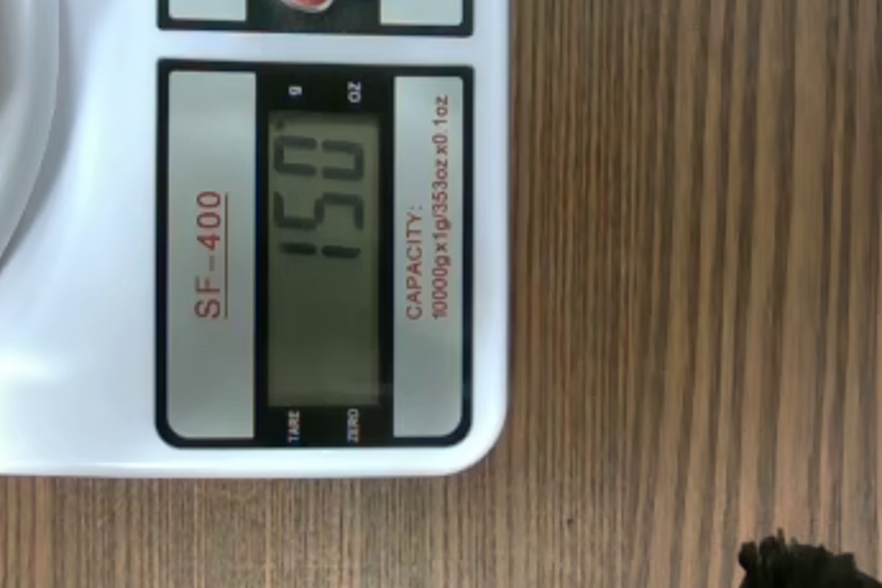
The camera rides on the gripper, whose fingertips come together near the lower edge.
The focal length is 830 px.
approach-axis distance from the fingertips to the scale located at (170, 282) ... 6.0 cm
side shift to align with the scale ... 3.7 cm left
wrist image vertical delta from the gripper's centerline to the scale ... 0.9 cm up
